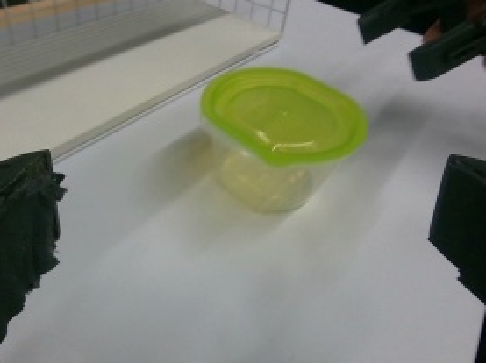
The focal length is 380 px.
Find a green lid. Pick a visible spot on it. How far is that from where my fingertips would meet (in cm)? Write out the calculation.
Where the fingertips would meet: pixel (241, 178), depth: about 11.4 cm
Green lid: pixel (292, 120), depth: about 25.0 cm
Forward = object depth - fingertip depth = 25.0 - 11.4 = 13.6 cm
Right of the fingertips: about 4.5 cm
Down from the fingertips: about -2.9 cm
Straight-line distance = sqrt(forward^2 + right^2 + down^2) = sqrt(13.6^2 + 4.5^2 + (-2.9)^2) = 14.6 cm
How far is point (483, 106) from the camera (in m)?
0.407
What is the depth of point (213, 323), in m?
0.195
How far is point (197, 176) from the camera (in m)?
0.277
